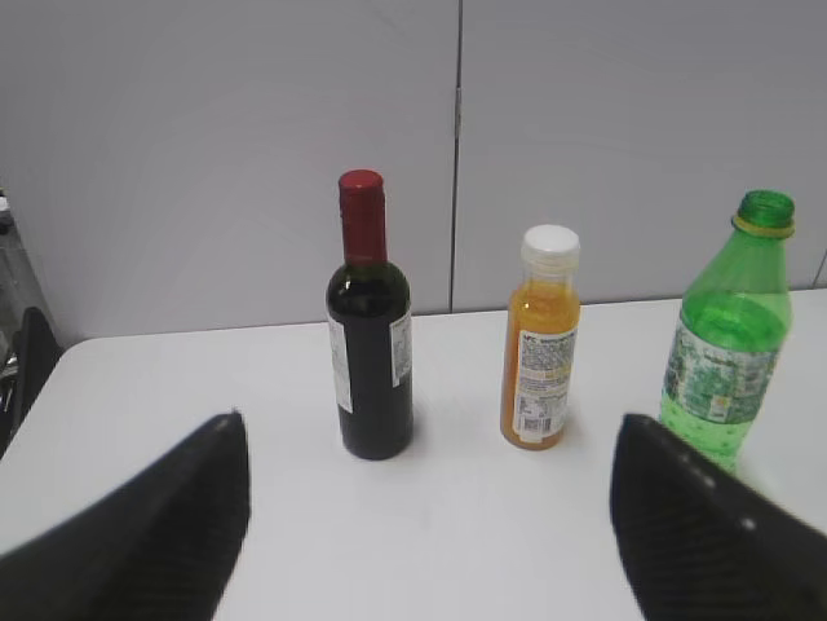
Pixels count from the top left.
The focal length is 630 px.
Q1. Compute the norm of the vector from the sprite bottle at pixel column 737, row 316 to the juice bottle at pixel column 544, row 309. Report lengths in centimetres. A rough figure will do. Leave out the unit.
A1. 11

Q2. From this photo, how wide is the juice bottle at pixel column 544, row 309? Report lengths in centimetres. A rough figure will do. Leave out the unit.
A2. 5

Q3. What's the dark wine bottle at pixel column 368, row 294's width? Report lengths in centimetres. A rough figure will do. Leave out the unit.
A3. 5

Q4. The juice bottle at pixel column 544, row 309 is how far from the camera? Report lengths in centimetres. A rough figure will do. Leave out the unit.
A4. 42

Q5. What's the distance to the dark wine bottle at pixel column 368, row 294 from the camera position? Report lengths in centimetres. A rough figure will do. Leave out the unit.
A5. 41

